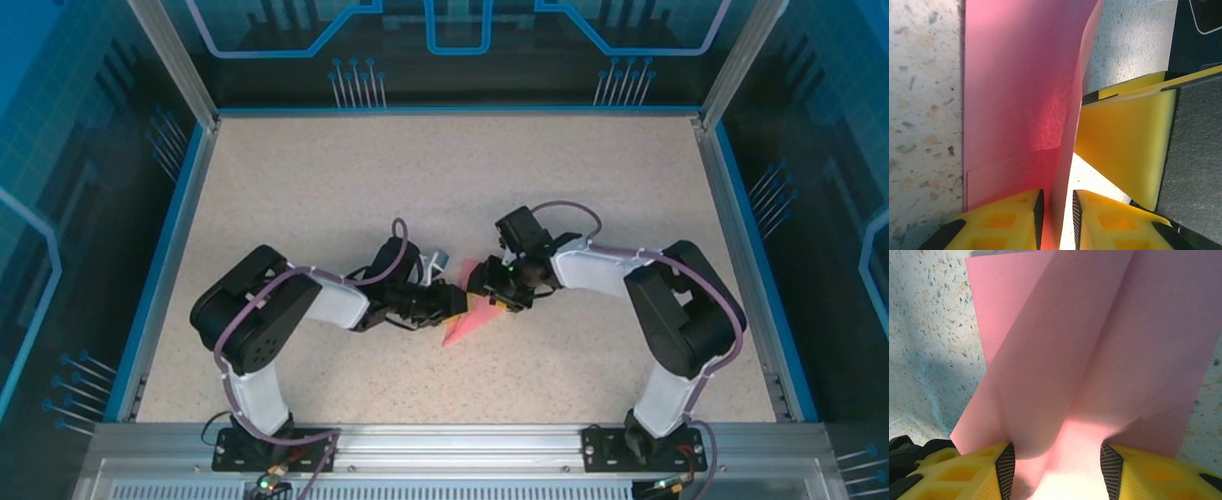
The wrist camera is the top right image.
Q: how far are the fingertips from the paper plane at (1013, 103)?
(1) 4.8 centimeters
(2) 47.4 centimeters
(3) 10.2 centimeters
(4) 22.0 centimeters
1
